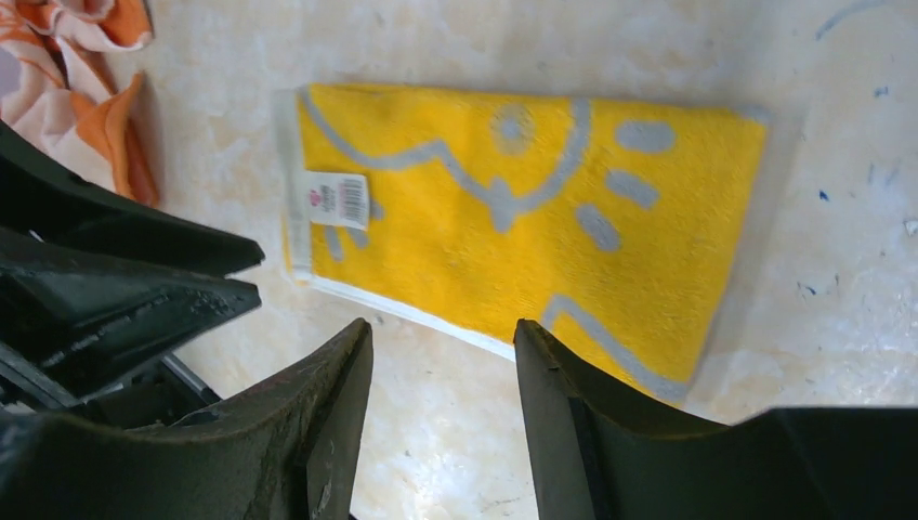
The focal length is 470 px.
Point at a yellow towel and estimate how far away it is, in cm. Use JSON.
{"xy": [559, 203], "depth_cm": 19.6}
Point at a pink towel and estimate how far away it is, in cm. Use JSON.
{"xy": [65, 111], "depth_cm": 45.3}
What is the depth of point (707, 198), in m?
0.169
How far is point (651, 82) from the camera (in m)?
0.189
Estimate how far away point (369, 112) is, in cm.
24.4
